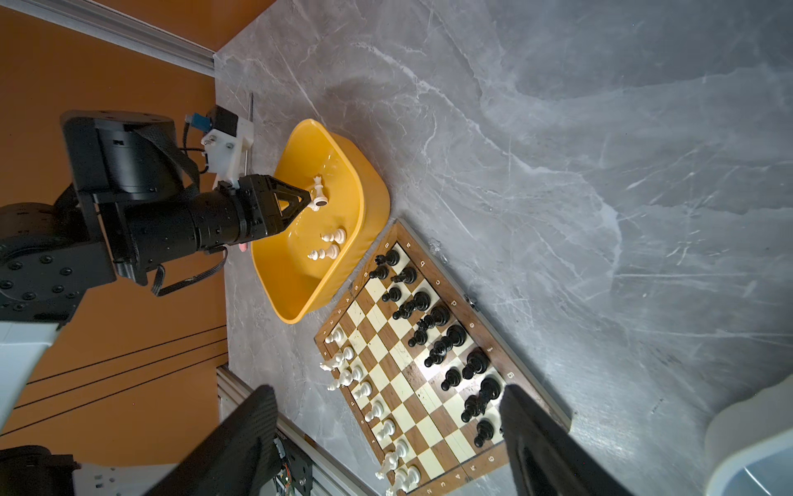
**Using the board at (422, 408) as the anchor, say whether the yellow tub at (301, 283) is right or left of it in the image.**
left

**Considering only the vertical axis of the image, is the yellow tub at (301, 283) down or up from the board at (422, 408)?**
up

